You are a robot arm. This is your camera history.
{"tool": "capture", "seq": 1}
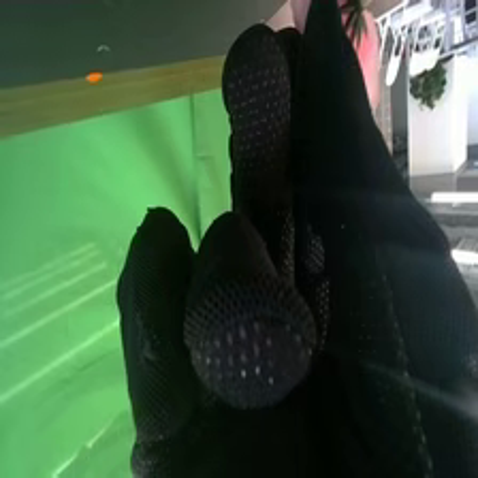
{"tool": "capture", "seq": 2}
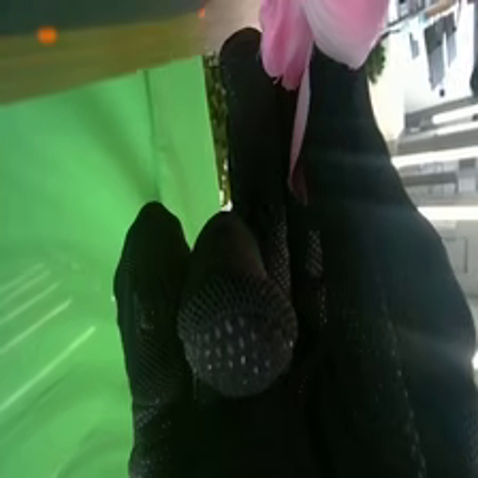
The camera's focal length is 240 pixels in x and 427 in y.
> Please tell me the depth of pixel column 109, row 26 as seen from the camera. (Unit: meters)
0.224m
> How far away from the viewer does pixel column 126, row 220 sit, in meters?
1.116m
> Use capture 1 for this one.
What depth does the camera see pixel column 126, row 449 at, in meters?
1.190m
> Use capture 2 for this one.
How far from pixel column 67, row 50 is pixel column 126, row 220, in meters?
0.965m
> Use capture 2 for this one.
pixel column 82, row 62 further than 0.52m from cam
no
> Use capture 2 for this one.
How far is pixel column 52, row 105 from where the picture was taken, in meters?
0.872m
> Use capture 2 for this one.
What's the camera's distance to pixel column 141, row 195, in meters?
1.150m
